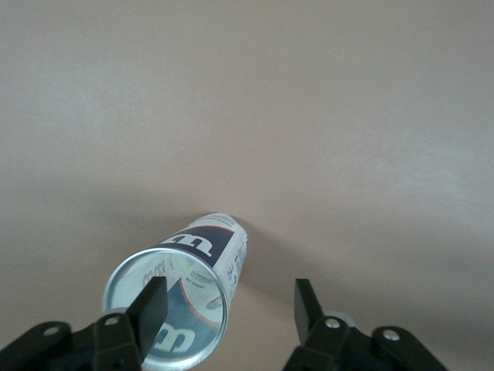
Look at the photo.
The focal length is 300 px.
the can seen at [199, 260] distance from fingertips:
0.036 m
